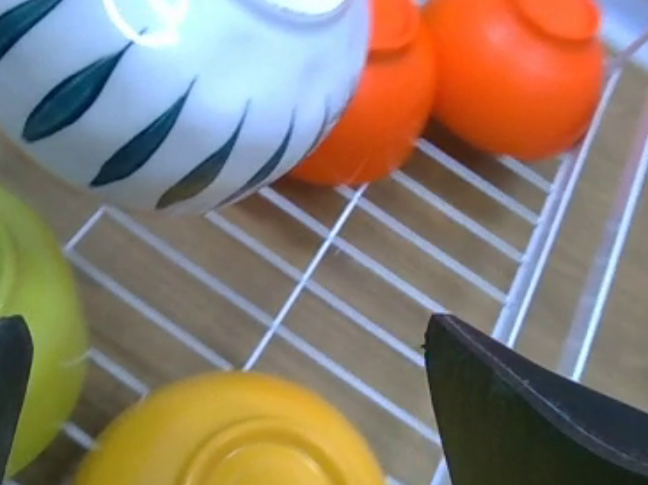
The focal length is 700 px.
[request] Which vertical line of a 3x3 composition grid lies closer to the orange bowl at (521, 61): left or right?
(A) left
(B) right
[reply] (B)
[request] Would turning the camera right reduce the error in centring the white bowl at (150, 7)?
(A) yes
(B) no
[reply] (B)
